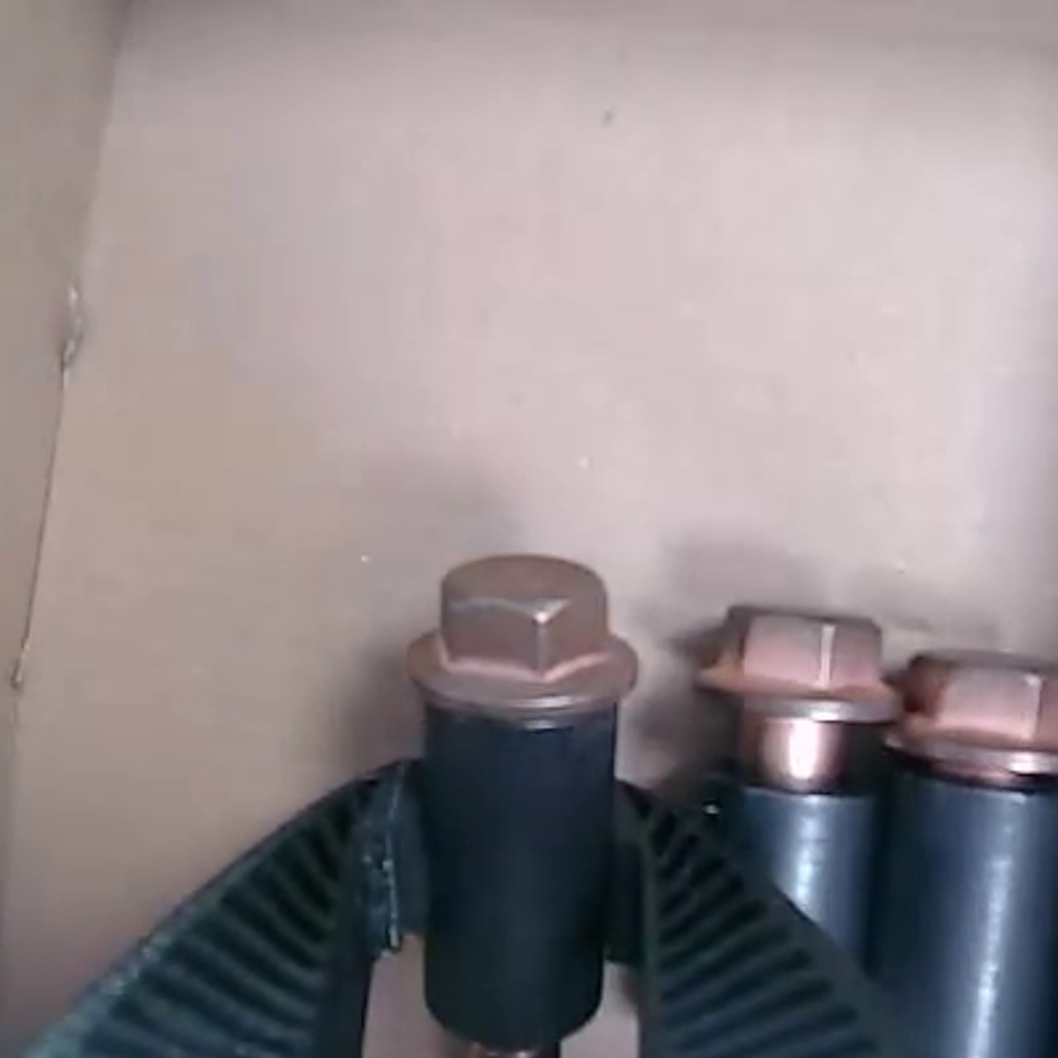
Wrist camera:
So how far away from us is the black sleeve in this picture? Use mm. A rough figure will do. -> 121 millimetres
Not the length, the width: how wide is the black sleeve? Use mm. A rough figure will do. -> 19 millimetres
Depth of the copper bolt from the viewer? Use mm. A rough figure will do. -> 113 millimetres
